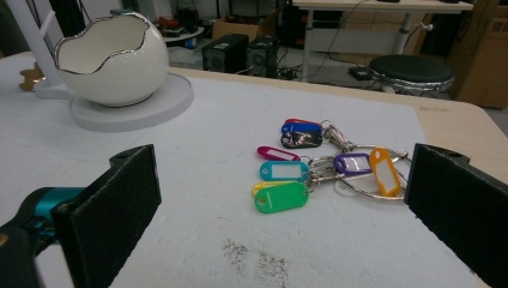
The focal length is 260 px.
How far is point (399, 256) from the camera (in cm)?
18.7
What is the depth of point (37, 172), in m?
0.261
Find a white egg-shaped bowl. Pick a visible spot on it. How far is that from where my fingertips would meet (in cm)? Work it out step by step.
Where the fingertips would meet: pixel (274, 159), depth ≈ 11.2 cm
White egg-shaped bowl: pixel (112, 60), depth ≈ 28.4 cm
Forward = object depth - fingertip depth = 28.4 - 11.2 = 17.2 cm
Right of the fingertips ≈ -16.4 cm
Down from the fingertips ≈ -9.8 cm
Distance = √(forward² + right² + down²) = √(17.2² + (-16.4)² + (-9.8)²) = 25.7 cm
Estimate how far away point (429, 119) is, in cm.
37.7
